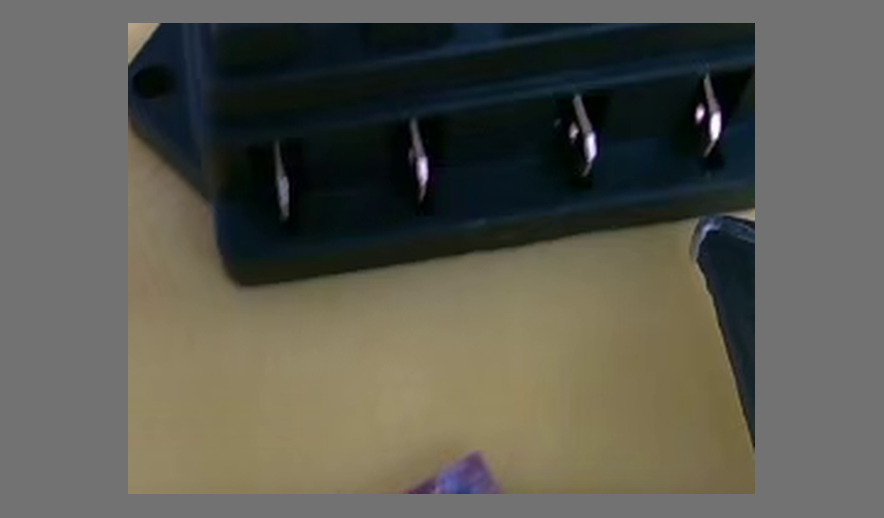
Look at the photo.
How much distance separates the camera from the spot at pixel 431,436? Approximately 11.0 cm.
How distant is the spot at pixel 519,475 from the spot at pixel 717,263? About 3.1 cm, straight-line.
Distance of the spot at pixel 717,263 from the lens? Roughly 10.8 cm.
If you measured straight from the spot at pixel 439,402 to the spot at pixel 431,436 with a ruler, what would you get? They're about 0.4 cm apart.
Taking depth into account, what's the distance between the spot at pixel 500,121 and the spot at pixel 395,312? Approximately 2.6 cm.
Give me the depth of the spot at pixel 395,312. Approximately 11.6 cm.
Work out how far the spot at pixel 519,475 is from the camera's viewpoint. I'd estimate 10.8 cm.
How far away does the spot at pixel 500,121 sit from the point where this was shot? It's about 10.6 cm away.
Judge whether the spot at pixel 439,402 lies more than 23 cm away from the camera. No.
